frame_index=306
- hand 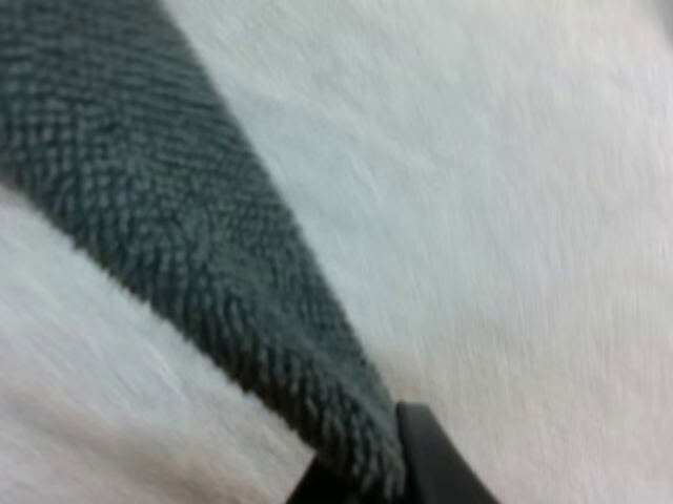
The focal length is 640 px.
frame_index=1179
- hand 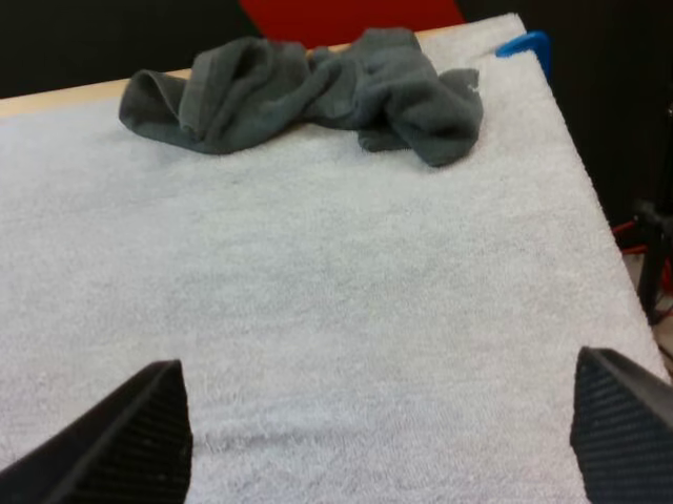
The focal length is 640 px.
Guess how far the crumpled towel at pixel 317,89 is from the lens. 618 millimeters
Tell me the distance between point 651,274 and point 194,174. 854 millimeters
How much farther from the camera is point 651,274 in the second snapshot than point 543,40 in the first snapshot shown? 793 millimeters
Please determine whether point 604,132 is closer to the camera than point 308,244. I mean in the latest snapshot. no
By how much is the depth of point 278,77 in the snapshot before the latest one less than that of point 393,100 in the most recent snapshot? 281 millimeters
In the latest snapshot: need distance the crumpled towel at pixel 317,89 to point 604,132 690 millimeters
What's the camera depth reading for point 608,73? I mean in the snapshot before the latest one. 338 millimeters
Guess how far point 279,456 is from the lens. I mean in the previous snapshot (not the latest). 250 millimeters
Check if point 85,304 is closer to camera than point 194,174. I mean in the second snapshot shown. yes
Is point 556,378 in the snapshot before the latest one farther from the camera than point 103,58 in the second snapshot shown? no
